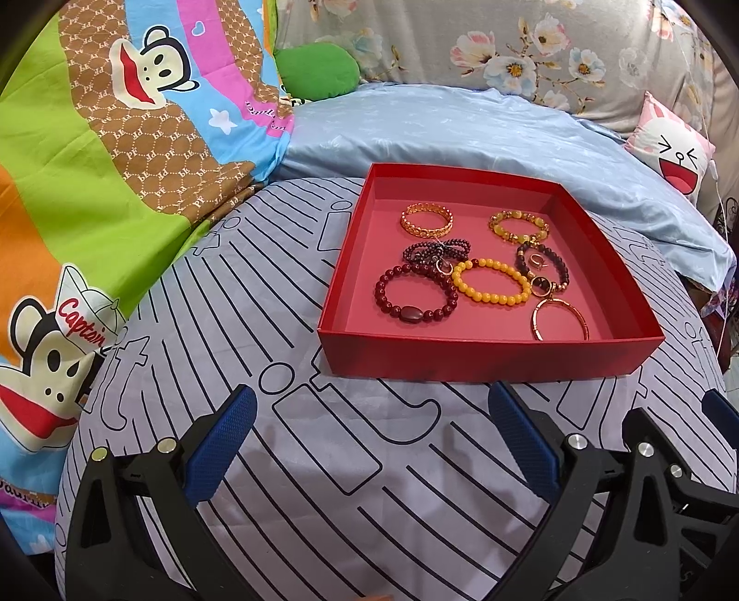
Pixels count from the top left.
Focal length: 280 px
The spot at (347, 454) is at a depth of 14.7 centimetres.
From the lens, the spot at (559, 253) is about 25.6 centimetres away.
The z-distance from the camera to the spot at (435, 495) is 12.7 centimetres.
Between the spot at (214, 327) and the spot at (369, 234), the one that comes first in depth is the spot at (214, 327).
Of the spot at (507, 520) and the spot at (291, 342), the shallower in depth is the spot at (507, 520).
The spot at (435, 495) and the spot at (291, 342) sit about 14.3 centimetres from each other.
